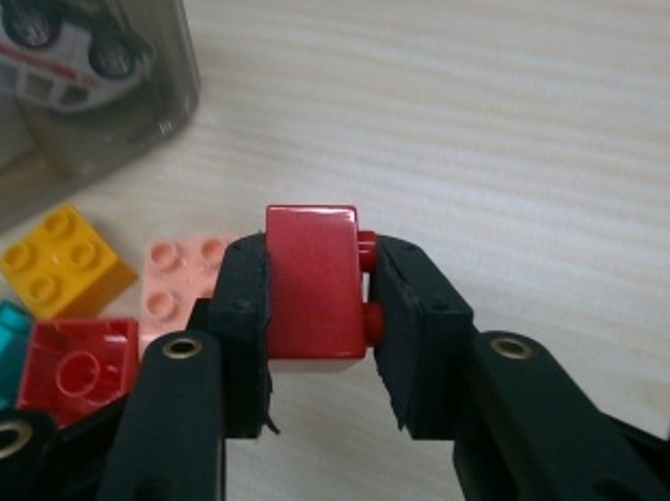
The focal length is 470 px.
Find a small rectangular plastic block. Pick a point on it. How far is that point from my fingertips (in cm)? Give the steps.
Where the fingertips would meet: at (317, 268), depth ≈ 11.2 cm
Small rectangular plastic block: at (65, 273), depth ≈ 15.2 cm
Ahead = object depth − fingertip depth = 15.2 − 11.2 = 4.0 cm
Right of the fingertips ≈ -7.8 cm
Down from the fingertips ≈ 0.4 cm
Distance = √(ahead² + right² + down²) = √(4.0² + (-7.8)² + 0.4²) = 8.8 cm
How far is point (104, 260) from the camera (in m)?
0.153
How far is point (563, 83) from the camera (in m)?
0.187
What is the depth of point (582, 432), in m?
0.052
